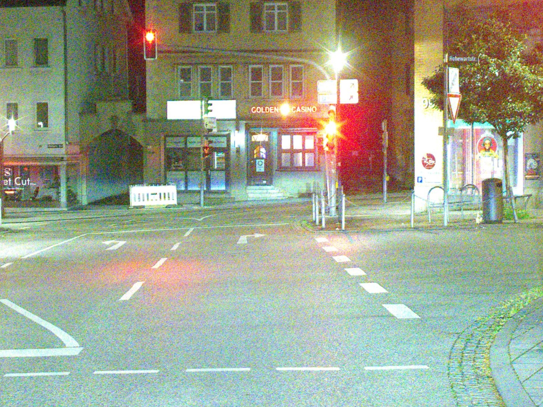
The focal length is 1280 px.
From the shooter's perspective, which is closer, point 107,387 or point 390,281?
point 107,387

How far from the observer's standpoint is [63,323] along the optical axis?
13.9 meters

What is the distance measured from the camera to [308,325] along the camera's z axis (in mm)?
13177

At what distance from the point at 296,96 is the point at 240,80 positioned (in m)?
2.90

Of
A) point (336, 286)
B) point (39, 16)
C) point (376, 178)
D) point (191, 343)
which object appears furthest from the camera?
point (376, 178)

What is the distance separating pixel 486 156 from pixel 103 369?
36285mm

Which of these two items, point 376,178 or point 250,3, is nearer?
point 250,3

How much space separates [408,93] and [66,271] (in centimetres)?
4931

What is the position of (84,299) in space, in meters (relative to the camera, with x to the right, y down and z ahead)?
(-2.45, 1.25, 16.77)

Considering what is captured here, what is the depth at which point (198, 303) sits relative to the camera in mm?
15880

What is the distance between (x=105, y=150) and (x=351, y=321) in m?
53.5

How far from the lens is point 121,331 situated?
1301 cm

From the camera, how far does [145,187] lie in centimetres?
6086

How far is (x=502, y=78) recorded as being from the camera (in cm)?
3223

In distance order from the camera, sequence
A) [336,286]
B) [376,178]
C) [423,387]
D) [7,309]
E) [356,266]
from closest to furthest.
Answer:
[423,387]
[7,309]
[336,286]
[356,266]
[376,178]

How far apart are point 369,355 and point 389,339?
106 centimetres

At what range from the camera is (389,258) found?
74.9 feet

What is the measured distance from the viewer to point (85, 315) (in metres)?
14.7

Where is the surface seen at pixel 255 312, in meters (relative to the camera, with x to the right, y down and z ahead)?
(-0.19, 1.24, 14.68)

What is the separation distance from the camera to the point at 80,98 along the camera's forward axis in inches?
2463

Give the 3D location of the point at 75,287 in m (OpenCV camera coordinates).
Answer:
(-2.88, 1.23, 18.84)

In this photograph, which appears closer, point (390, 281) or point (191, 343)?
point (191, 343)

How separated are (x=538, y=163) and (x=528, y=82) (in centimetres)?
930
